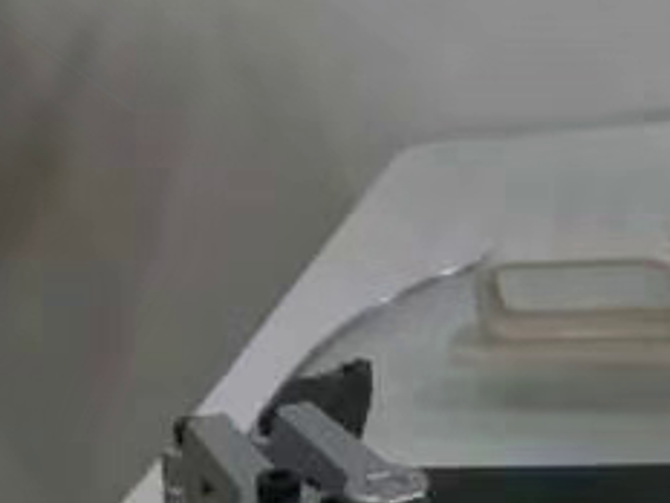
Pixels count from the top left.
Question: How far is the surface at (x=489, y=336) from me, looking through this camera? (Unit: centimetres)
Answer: 39.3 centimetres.

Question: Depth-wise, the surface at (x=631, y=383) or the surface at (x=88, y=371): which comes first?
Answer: The surface at (x=631, y=383).

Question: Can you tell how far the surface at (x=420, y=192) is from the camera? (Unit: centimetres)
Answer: 64.9 centimetres.

